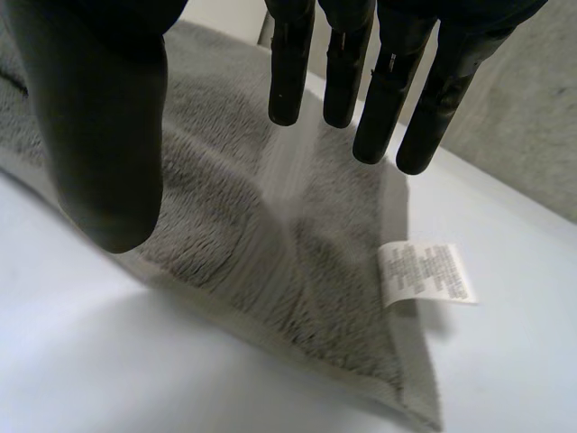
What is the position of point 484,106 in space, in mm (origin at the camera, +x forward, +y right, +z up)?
(589, 333, 178)

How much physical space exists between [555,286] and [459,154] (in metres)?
0.35

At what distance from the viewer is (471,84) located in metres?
0.60

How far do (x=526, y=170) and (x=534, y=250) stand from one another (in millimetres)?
246

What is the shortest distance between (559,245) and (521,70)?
0.30 m

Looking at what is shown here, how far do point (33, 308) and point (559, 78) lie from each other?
26.54 inches

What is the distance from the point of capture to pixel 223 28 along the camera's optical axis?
833 mm

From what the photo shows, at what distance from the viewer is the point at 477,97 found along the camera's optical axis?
595 mm

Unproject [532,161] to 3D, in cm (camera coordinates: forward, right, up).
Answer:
(55.2, 38.8, 8.1)

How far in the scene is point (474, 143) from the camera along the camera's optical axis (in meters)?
0.61

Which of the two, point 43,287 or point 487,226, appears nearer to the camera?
point 43,287

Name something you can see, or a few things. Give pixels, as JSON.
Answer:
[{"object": "white care label", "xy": [426, 271]}]

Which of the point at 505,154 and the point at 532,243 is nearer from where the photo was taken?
the point at 532,243

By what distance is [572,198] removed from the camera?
20.60 inches

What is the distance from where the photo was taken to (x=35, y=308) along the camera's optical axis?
0.17 meters

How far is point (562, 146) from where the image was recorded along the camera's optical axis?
524 millimetres

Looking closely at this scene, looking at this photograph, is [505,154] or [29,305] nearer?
[29,305]

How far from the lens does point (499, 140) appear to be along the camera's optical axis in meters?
0.58
